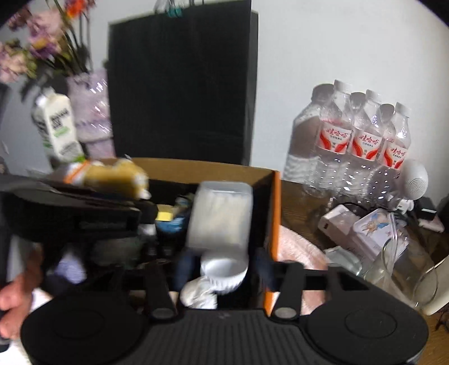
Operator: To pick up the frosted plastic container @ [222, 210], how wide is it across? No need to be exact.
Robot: roughly 7 centimeters
